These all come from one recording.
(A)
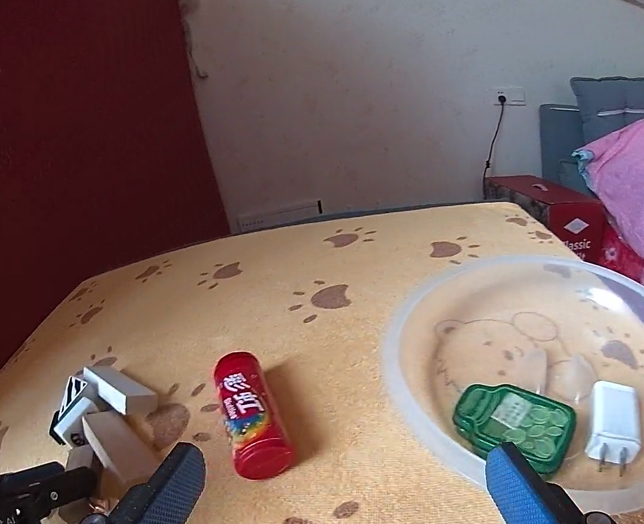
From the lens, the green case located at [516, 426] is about 5.9 inches away.
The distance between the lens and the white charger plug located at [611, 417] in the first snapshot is 5.2 inches.
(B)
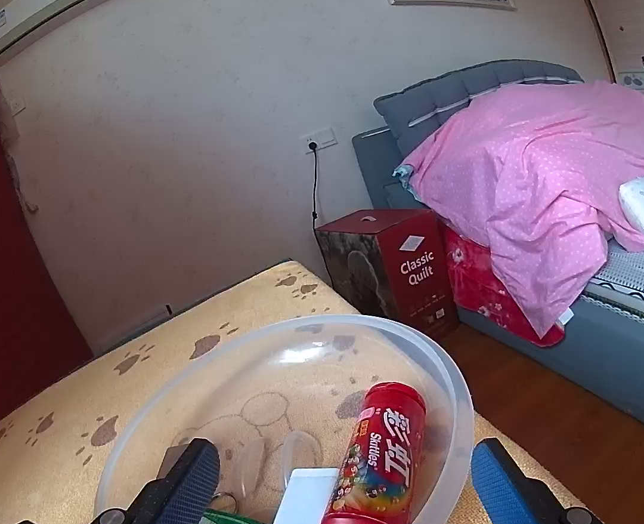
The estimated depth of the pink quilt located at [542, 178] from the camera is 33.5 inches.
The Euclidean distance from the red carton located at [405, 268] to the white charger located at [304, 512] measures 47.8 inches.
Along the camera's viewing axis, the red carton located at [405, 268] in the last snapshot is 51.2 inches out.
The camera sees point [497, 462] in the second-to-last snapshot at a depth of 3.4 inches.
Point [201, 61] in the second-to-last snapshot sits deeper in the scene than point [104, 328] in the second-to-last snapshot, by 42.0 inches.
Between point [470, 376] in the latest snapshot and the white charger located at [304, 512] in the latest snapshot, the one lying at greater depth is point [470, 376] in the latest snapshot.
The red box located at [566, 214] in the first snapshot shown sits 42.5 inches from the camera.
